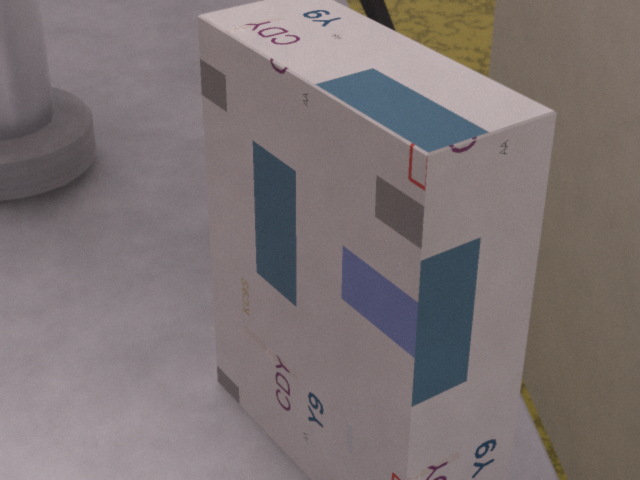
Does the surface at [420, 358] or the surface at [304, 372] sit farther from the camera?
The surface at [304, 372] is more distant.
What's the spatial distance between the surface at [552, 236] and the surface at [420, 358]? [centimeters]
104.5 cm
Find the depth of the surface at [50, 153]. [centimeters]
I'd say 73.7 cm.
